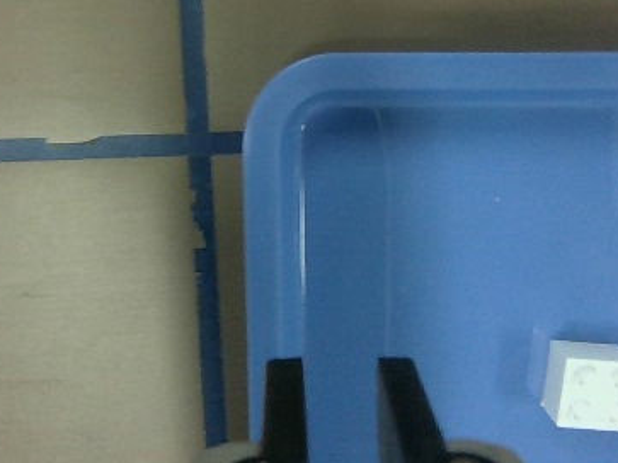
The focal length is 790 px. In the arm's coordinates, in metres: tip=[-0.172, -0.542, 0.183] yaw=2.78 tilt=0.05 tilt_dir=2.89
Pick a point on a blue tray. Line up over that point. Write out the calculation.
Blue tray: at (457, 211)
Going straight down, the gripper lands at: (294, 223)
Offset right in the image ≈ 0.073 m
Offset up in the image ≈ -0.002 m
Image right, in the arm's axes = (cos(yaw), sin(yaw)) = (cos(2.78), sin(2.78)) = (-0.935, 0.354)
Image up, in the arm's axes = (-sin(yaw), cos(yaw)) = (-0.354, -0.935)
Move = offset right * image right + offset up * image up = 0.073 * (-0.935, 0.354) + (-0.002) * (-0.354, -0.935) = (-0.068, 0.028) m
Target = tip + move = (-0.172, -0.542) + (-0.068, 0.028) = (-0.240, -0.514) m
Length of the move = sqrt((-0.068)^2 + 0.028^2) = 0.074 m
Lined up before moving (within 0.02 m)? 0.074 >= 0.02, so no
